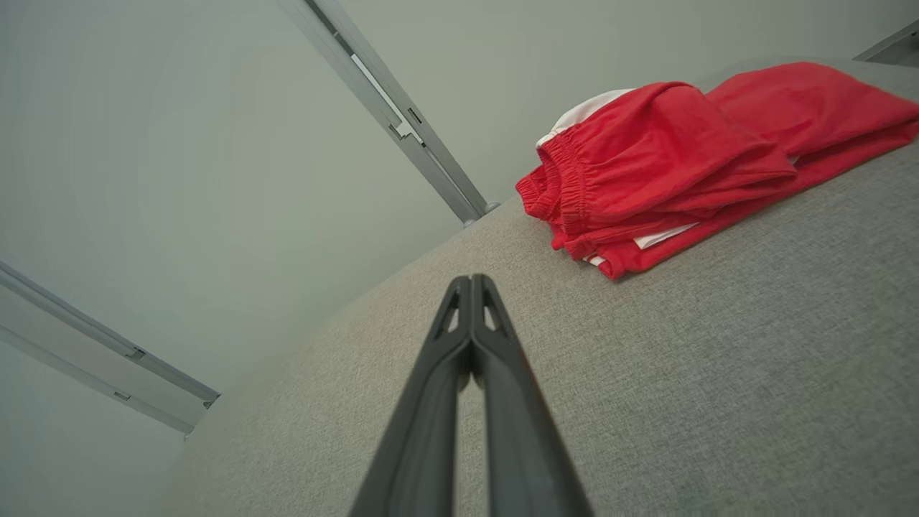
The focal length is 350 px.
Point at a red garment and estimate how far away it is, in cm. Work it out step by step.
Location: (671, 160)
Endpoints: (686, 84), (749, 214)
Span in the image = √((749 − 686)² + (214 − 84)²) = 144 px
True span ≈ 10.1 cm
Depth = focal length × true span / span in the image = 350 × 10.1 / 144 = 24.5 cm
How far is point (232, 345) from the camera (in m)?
0.902
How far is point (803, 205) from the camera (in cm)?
20.8
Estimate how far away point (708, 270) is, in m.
0.215
